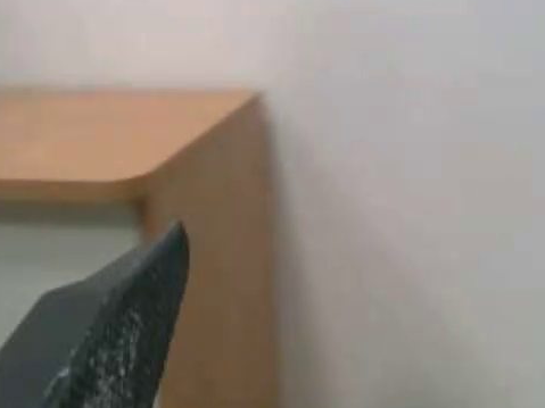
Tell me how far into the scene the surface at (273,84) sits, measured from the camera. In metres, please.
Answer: The surface at (273,84) sits about 0.735 meters away.
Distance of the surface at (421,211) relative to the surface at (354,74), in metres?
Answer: Around 0.166 meters, point to point.
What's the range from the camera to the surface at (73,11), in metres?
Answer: Approximately 0.773 meters.
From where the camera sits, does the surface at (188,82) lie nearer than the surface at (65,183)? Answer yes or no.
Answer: No.
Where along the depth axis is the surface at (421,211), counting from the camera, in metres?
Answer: Its depth is about 0.729 meters.
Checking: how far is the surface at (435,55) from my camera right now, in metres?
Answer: Depth: 0.677 meters.
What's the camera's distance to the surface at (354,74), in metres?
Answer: It's about 0.707 meters away.
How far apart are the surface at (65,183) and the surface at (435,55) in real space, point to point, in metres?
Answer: Around 0.454 meters, point to point.
